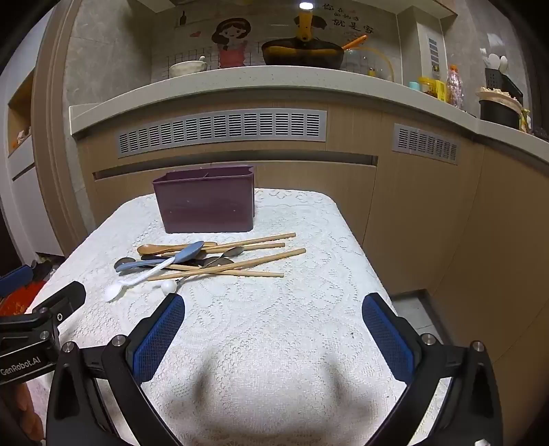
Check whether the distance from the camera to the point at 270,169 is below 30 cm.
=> nope
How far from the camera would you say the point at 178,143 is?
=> 47.4 cm
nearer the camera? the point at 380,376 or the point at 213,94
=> the point at 380,376
